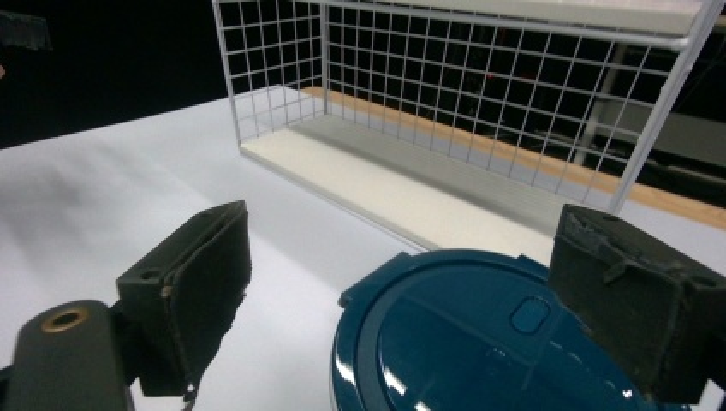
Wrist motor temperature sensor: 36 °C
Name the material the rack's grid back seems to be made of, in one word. Metal
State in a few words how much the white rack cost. Can't tell from the photo.
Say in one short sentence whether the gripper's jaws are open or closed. The gripper's jaws are open.
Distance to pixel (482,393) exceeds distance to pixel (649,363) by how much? 8.5 centimetres.
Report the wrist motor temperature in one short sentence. The wrist motor temperature is 36 °C.
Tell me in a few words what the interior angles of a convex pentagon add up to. 540 degrees
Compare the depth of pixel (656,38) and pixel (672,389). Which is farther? Pixel (656,38).
